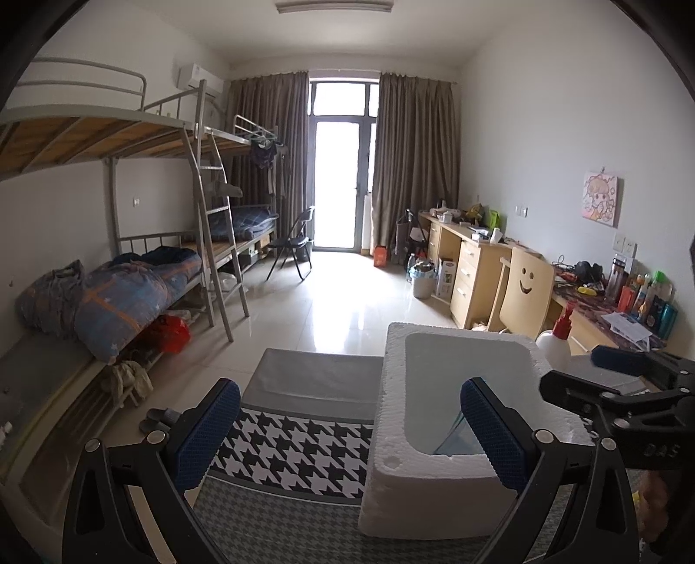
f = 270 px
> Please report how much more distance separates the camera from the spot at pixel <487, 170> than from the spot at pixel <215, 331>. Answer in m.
0.6
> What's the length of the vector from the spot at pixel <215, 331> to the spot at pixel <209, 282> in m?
0.4
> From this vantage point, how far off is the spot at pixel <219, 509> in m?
0.2
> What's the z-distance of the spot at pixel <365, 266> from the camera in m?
3.4
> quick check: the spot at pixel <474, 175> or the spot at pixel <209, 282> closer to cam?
spot at pixel <209, 282>
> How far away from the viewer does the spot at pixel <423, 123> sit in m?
3.0
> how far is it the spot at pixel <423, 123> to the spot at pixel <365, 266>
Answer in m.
2.2
